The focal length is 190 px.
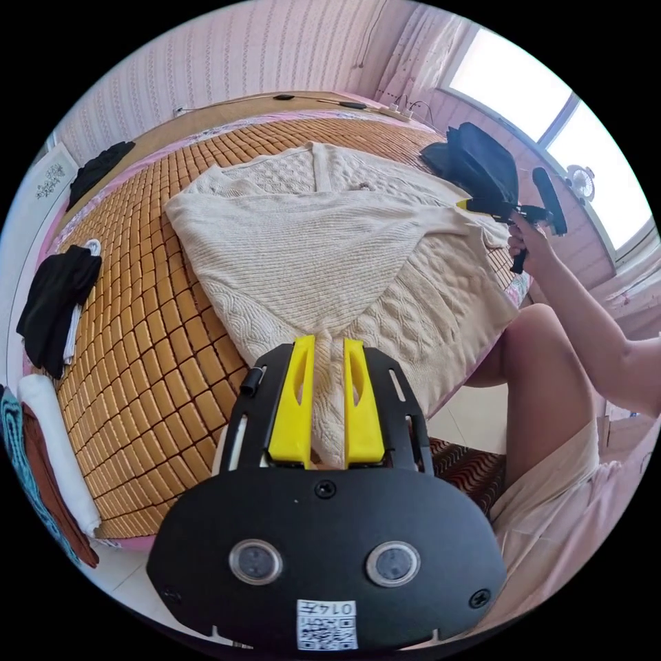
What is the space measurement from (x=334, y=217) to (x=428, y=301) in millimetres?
169

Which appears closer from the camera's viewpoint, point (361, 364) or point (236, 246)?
point (361, 364)

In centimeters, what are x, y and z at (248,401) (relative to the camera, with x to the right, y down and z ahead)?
(-3.7, 2.8, 7.6)

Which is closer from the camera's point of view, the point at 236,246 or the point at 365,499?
the point at 365,499

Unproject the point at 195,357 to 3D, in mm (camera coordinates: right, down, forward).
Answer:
(-146, 22, 174)

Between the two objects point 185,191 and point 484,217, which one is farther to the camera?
point 484,217

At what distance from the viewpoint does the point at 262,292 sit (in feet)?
0.622

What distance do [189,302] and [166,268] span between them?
77mm

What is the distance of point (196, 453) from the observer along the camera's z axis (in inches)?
5.77

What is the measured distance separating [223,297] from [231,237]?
0.087 metres

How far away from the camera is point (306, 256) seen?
21.3cm

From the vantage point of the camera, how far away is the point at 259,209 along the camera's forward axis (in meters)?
0.229

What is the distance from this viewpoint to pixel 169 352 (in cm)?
16.9

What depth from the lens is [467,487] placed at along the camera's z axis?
0.789 ft

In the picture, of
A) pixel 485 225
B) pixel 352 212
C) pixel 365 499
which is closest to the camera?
pixel 365 499

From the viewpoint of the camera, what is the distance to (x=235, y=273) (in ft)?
0.619

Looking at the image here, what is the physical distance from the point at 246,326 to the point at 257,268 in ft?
0.226

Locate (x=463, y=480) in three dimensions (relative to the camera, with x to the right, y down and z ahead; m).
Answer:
(0.250, 0.277, 0.263)

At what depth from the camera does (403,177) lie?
333mm

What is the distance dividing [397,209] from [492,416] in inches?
47.58

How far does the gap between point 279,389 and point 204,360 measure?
143 mm

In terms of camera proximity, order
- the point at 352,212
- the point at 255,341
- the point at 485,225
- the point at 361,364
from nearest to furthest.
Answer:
the point at 361,364 → the point at 255,341 → the point at 352,212 → the point at 485,225

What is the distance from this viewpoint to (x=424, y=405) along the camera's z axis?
7.84 inches
